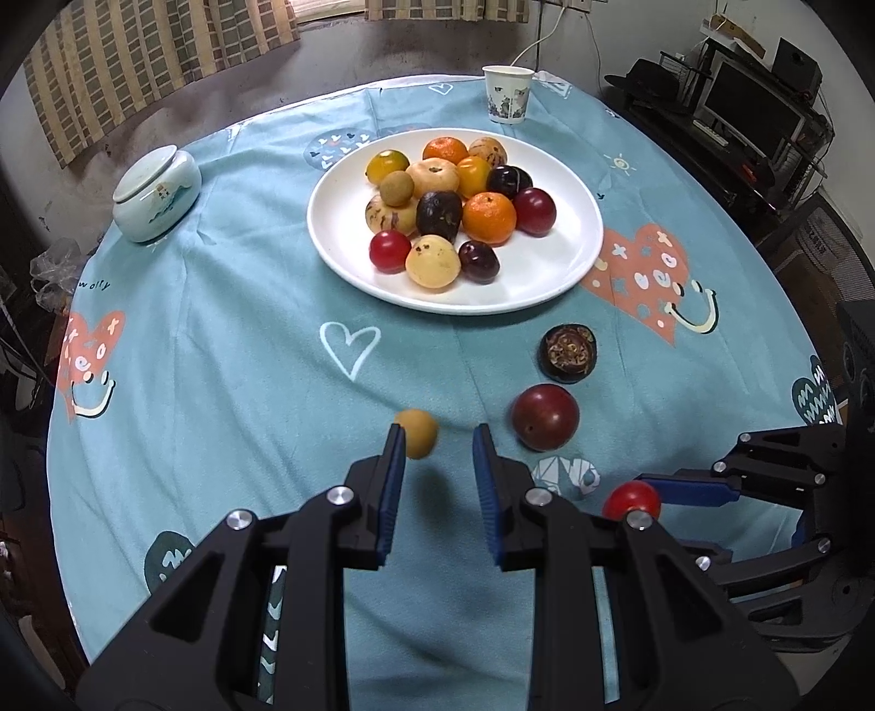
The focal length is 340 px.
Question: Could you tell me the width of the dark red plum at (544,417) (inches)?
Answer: Probably around 1.6 inches.

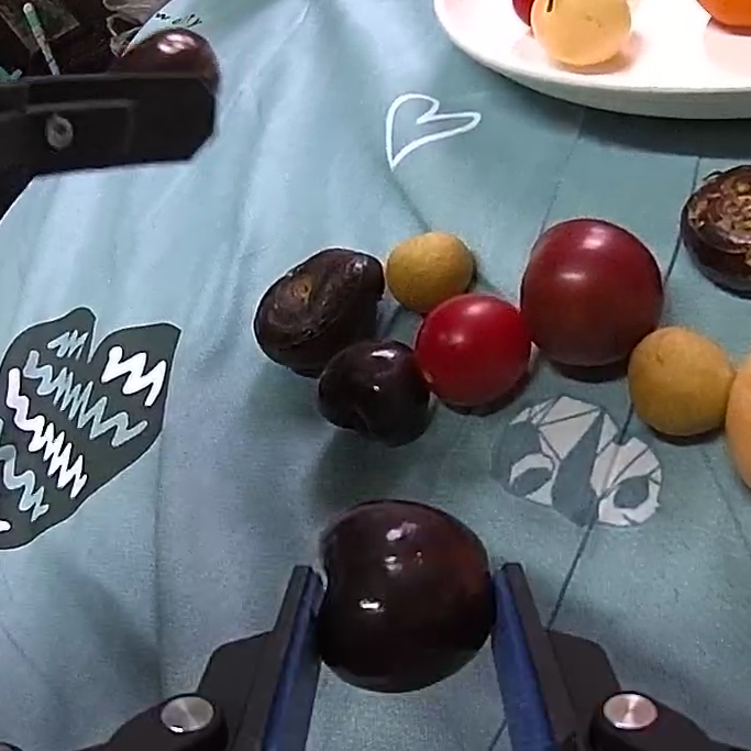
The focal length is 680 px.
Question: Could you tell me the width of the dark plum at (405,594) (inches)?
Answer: Probably around 1.1 inches.

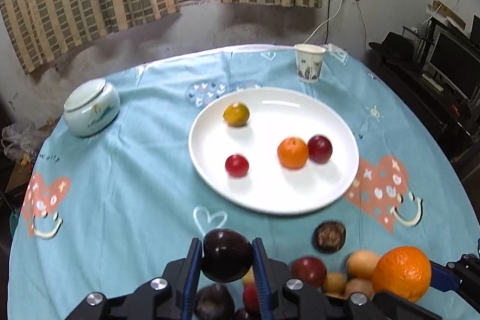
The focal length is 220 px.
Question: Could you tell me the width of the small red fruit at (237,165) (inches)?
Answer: Probably around 1.2 inches.

